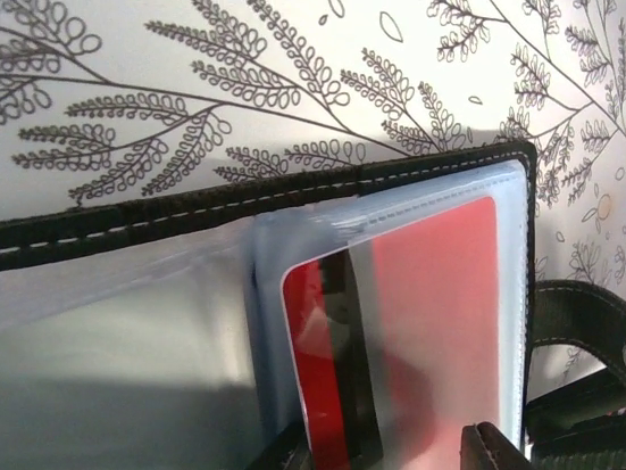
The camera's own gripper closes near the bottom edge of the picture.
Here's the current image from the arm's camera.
quick check: the card holder at column 82, row 397 left or right of the tool tip
Reply in plain English.

The side of the gripper that the card holder at column 82, row 397 is on is the left.

